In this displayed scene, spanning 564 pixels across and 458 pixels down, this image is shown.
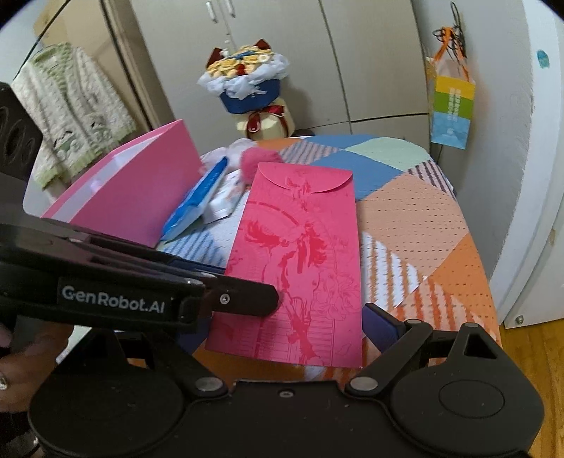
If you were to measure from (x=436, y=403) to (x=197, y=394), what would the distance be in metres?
0.05

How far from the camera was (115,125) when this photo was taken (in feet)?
3.08

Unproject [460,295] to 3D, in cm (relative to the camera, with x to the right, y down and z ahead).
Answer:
(13.4, 3.5, 16.6)

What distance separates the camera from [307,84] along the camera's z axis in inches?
34.08

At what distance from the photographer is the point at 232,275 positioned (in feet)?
0.54

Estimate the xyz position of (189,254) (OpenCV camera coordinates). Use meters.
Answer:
(-0.109, 0.006, 0.286)

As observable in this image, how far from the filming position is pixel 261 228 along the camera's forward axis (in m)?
0.18

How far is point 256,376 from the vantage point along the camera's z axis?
16.3cm

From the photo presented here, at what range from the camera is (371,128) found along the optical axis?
96.4cm

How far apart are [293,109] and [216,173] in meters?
0.77

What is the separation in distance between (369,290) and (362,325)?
6.3cm

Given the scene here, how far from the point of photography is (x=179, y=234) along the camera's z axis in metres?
0.33

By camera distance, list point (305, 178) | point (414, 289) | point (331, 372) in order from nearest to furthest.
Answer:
point (331, 372), point (414, 289), point (305, 178)

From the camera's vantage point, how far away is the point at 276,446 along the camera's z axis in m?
0.04

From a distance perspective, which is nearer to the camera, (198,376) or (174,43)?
(198,376)

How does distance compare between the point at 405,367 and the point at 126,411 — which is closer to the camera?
the point at 126,411

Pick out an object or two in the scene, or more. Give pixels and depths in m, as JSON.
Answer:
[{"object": "folder", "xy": [134, 197], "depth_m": 0.278}]

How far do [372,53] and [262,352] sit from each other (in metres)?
1.06
